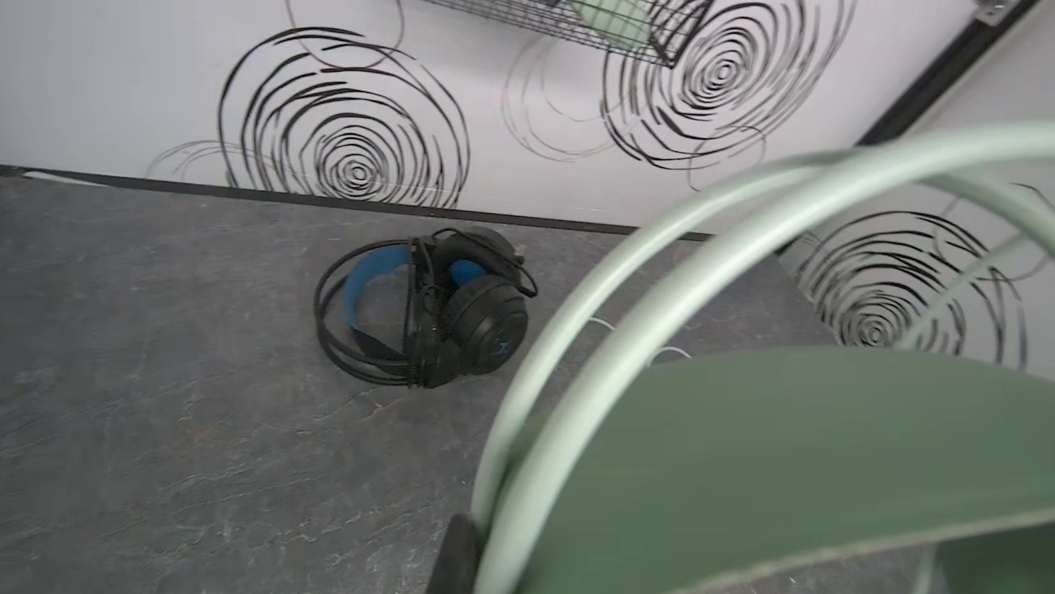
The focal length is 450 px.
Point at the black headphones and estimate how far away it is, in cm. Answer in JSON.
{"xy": [441, 316], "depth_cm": 44.1}
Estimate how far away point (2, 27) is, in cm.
44.0
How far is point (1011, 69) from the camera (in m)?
0.57
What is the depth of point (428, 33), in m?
0.51
